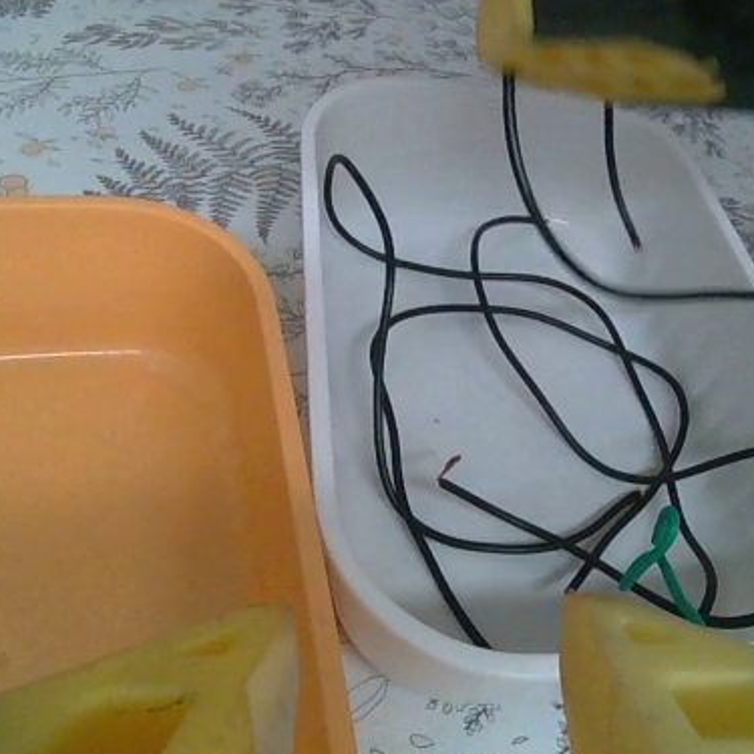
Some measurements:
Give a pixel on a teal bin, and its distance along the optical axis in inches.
I can't answer that: there isn't a teal bin in the photo.
